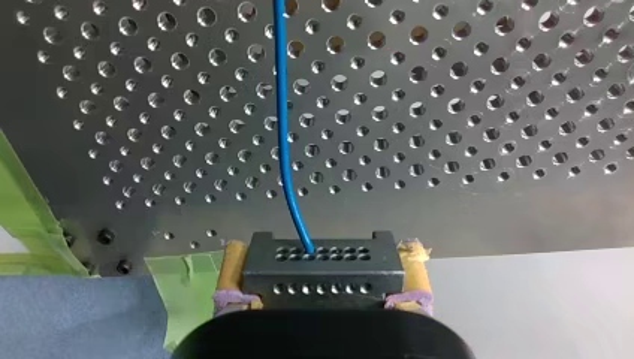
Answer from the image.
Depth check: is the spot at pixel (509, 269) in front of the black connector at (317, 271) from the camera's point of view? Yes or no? No
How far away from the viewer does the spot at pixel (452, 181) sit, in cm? Approx. 27.1 centimeters
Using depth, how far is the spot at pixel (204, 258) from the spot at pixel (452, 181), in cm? Approx. 17.7 centimeters
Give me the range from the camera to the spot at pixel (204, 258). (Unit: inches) Approx. 12.6 inches
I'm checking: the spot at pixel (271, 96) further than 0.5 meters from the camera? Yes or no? No
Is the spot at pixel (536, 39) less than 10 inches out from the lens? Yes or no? Yes
